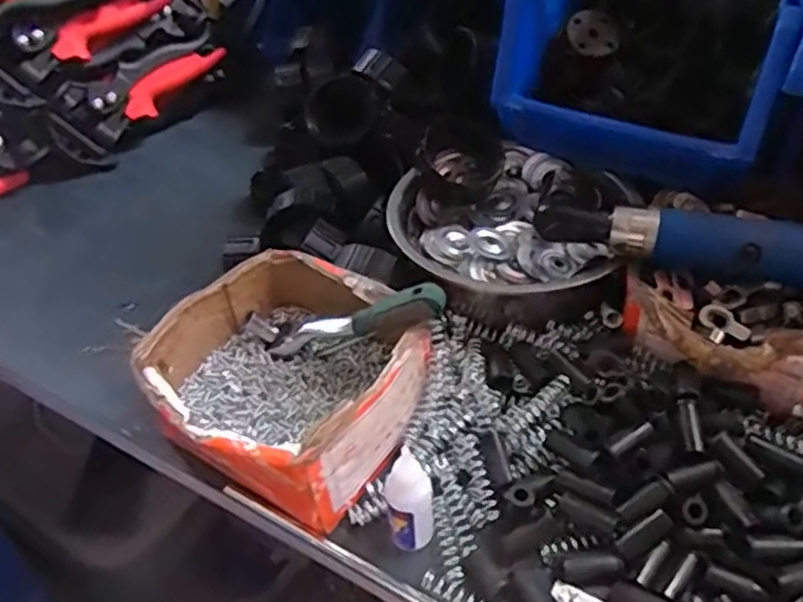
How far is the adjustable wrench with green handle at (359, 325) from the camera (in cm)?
47.7
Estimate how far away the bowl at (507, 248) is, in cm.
54.8
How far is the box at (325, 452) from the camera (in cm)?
46.6
